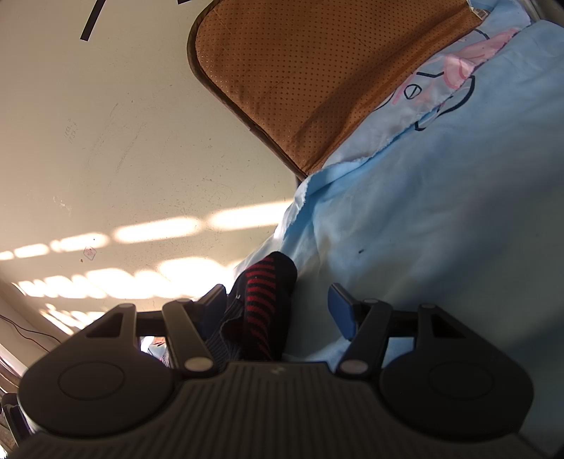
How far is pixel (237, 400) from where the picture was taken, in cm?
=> Approximately 5.1 cm.
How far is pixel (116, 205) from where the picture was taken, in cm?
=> Approximately 34.2 cm.
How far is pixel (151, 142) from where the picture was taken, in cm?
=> Approximately 29.3 cm.
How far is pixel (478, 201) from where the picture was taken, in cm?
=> Approximately 10.6 cm.
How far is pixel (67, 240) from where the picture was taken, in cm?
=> Approximately 38.5 cm.
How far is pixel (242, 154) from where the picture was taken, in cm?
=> Approximately 29.5 cm.
